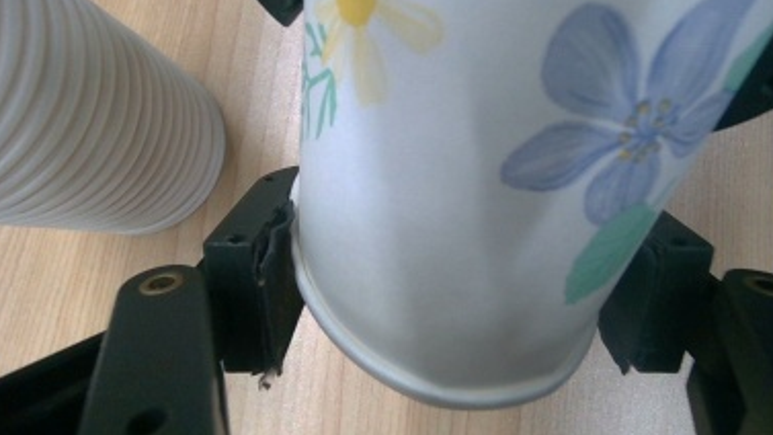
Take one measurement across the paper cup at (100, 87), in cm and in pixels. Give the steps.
Physical size ≈ 6.7 cm
Endpoints: (100, 9), (100, 228)
Apparent size = 228 - 9 = 219 px
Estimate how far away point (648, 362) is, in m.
0.082
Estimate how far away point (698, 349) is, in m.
0.076
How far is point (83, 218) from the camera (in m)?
0.135
